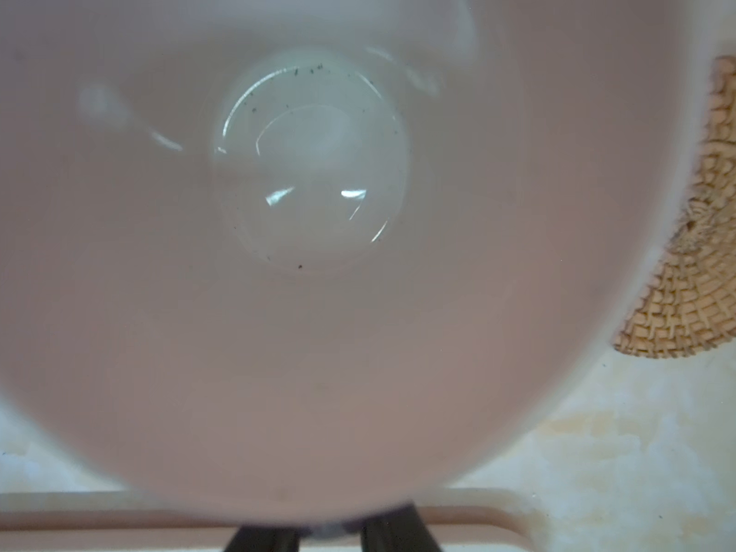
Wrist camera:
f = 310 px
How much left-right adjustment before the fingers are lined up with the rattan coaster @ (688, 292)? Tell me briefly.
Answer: My estimate is 6 in to the right.
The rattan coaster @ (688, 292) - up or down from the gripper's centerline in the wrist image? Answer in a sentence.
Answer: It has to go up to point at the rattan coaster @ (688, 292).
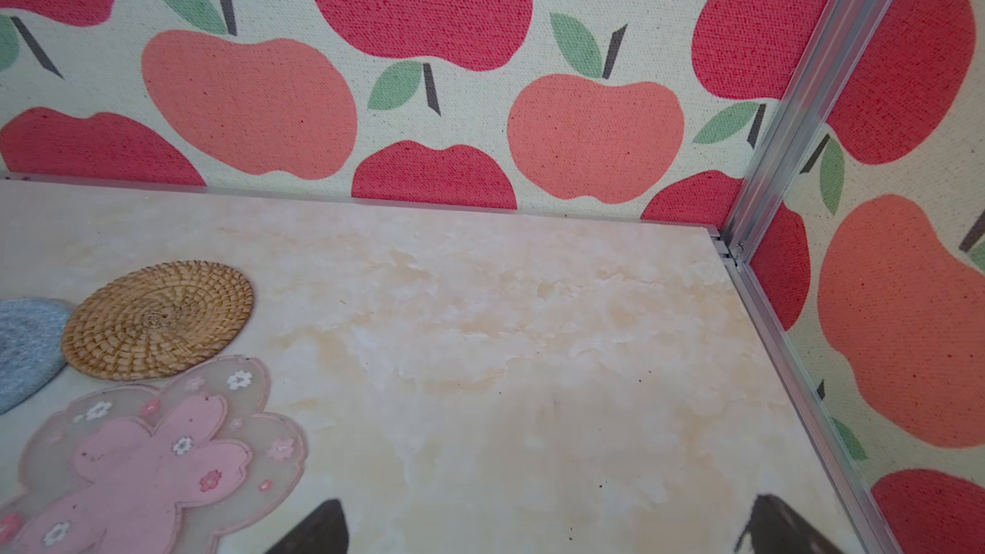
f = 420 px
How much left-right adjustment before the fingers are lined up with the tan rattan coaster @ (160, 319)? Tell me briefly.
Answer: My estimate is 11 in to the left.
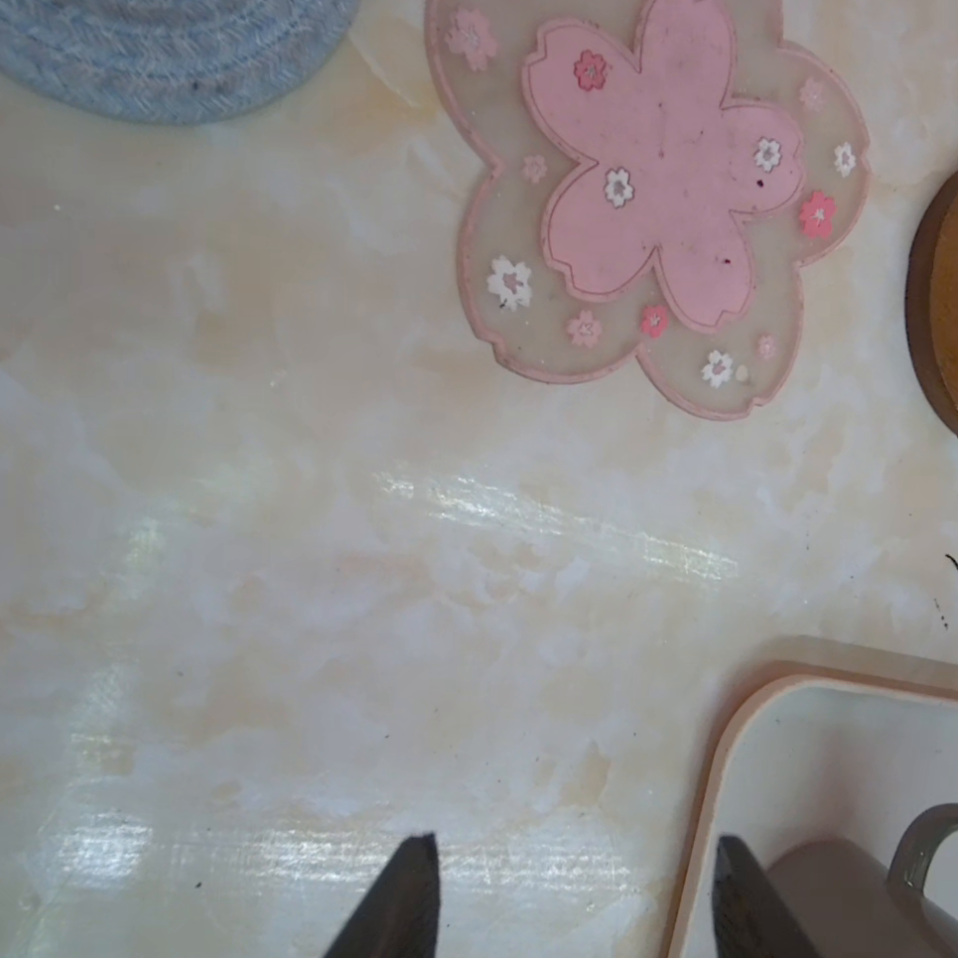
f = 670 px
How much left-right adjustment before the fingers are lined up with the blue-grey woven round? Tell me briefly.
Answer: My estimate is 4 in to the left.
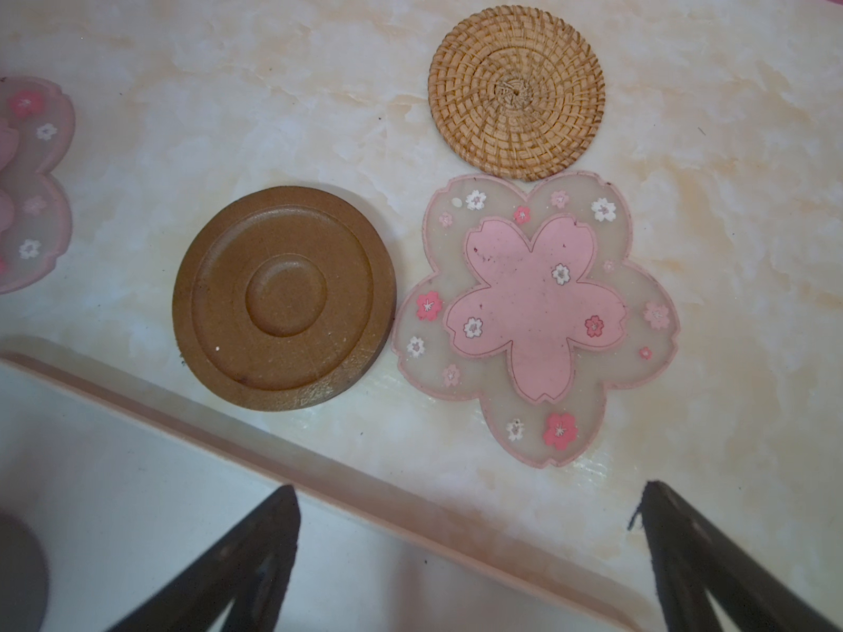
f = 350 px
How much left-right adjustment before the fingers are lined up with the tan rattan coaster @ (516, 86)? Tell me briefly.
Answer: My estimate is 1 in to the right.
